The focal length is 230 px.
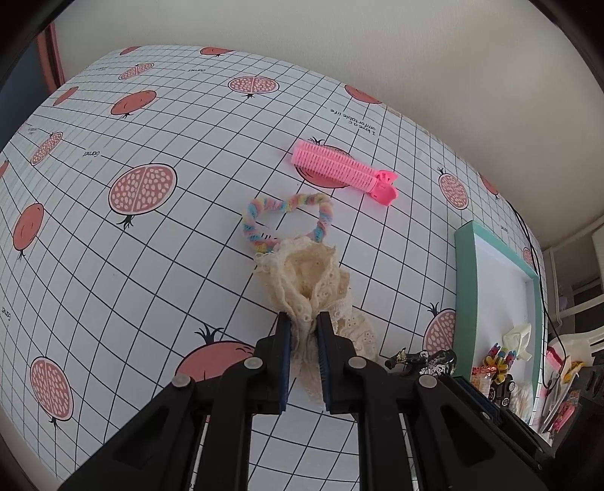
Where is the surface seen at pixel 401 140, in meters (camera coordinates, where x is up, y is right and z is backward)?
(0.171, 0.144, -0.279)

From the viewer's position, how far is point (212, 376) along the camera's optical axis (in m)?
0.135

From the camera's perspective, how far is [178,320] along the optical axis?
0.142 metres

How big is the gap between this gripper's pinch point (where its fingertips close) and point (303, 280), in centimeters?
2.8

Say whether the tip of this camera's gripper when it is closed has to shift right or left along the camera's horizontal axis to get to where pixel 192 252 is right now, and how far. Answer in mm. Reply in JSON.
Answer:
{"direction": "left", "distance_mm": 81}

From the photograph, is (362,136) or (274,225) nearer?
(274,225)

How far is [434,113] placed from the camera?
31.9 cm

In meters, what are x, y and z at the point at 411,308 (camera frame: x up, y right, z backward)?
(-0.043, 0.099, -0.189)

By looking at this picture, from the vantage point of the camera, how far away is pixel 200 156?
19.2cm

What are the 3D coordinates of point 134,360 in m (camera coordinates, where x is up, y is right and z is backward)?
(-0.072, -0.119, -0.123)

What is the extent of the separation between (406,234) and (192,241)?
197 mm

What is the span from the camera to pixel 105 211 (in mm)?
151

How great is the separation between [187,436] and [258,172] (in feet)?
0.660

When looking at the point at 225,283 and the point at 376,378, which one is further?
the point at 225,283

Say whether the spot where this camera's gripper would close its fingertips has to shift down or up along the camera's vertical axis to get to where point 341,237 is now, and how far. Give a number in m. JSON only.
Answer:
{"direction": "up", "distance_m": 0.053}

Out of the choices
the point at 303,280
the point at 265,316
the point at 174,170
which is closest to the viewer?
the point at 303,280

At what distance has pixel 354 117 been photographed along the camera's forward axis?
27.0cm

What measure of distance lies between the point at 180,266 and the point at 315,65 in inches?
16.95

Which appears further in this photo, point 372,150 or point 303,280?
point 372,150

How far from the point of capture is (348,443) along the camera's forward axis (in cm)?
13.6

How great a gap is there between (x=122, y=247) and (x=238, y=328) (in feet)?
0.380

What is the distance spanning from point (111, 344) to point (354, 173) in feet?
0.821

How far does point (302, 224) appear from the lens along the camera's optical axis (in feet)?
0.625

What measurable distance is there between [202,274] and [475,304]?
9.50 inches

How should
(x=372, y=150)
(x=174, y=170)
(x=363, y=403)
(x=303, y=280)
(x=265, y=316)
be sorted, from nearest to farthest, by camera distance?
(x=363, y=403)
(x=303, y=280)
(x=265, y=316)
(x=174, y=170)
(x=372, y=150)

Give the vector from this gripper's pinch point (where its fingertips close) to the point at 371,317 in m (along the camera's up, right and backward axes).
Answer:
(-0.012, 0.057, -0.047)

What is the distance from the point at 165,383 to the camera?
0.124m
